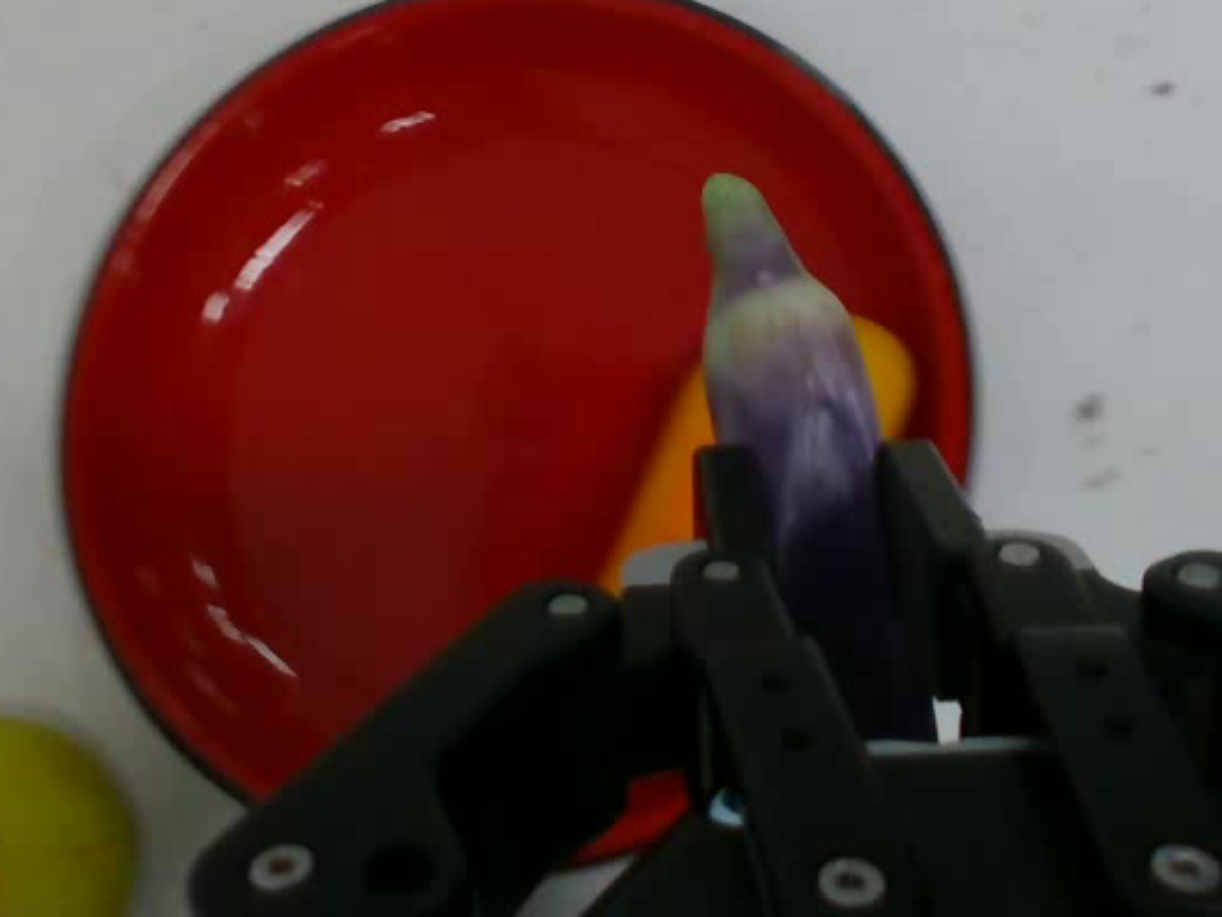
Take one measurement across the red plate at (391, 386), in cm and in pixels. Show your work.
Real size ≈ 22.7 cm
Edge pixels: (67, 516), (881, 141)
Apparent size = √((881 − 67)² + (516 − 141)²) = 896 px
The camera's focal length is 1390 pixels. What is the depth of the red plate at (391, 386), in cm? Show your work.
Distance from the camera = focal length × real size / apparent size = 1390 × 22.7 / 896 = 35.2 cm
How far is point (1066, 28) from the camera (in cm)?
39.6
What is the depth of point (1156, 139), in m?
0.386
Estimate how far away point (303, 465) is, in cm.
37.6
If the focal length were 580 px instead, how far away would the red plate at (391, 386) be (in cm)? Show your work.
Distance from the camera = focal length × real size / apparent size = 580 × 22.7 / 896 = 14.7 cm
